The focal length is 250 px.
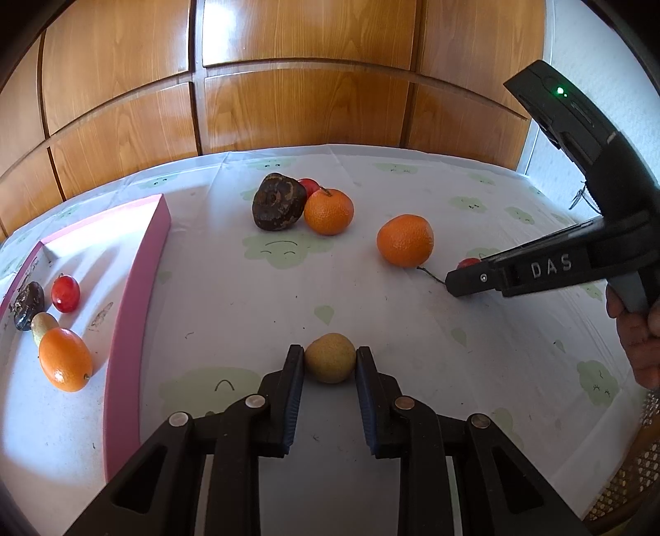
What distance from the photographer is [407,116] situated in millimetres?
397

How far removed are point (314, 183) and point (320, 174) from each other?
7.7 cm

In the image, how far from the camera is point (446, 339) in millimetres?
139

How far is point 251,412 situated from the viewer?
0.231 ft

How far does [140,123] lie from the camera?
289mm

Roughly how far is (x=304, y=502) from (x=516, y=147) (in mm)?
793

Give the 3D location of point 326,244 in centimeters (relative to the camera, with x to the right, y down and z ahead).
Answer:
(-0.1, -3.3, 19.6)

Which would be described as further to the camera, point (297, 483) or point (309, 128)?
point (309, 128)

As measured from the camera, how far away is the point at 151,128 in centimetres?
30.5

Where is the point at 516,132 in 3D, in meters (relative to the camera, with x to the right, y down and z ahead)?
(0.491, -0.402, 0.429)

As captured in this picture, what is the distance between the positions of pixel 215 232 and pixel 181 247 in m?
0.033

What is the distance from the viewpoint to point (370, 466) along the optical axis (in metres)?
0.088

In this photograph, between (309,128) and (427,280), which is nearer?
(427,280)

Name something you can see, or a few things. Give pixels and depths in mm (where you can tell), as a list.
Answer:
- small yellow-brown fruit (330, 363): 109 mm
- red tomato (65, 287)
- pink tray (136, 313): 114 mm
- wooden panelled wall (305, 98): 348 mm

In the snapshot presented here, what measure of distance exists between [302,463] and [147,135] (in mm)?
523

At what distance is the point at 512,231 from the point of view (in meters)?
0.250

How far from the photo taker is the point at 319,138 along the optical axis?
1.342 ft

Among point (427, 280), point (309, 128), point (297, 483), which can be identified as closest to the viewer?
point (297, 483)
